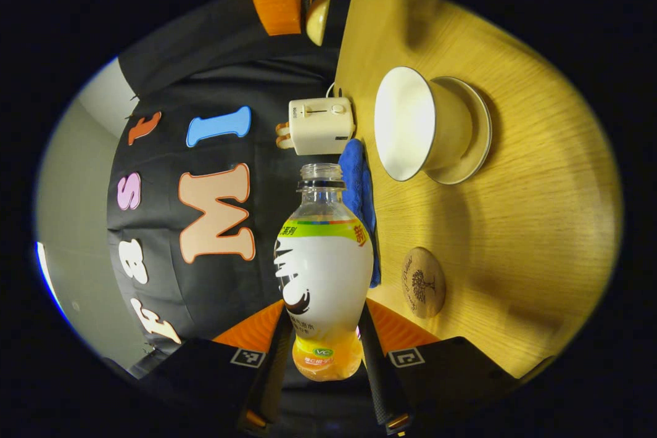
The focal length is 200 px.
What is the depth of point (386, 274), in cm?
30.6
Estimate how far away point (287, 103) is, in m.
0.660
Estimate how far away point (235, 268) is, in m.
0.614
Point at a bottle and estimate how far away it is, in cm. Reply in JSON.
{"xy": [322, 255], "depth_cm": 9.1}
